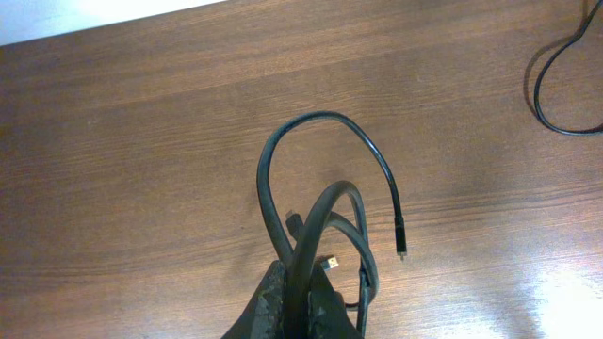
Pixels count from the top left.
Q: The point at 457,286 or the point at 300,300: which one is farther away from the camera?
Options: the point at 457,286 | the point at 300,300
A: the point at 457,286
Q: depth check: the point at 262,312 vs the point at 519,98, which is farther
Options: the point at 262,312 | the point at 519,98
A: the point at 519,98
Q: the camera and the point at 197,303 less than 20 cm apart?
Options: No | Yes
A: No
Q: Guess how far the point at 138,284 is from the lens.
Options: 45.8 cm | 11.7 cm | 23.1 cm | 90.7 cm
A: 45.8 cm
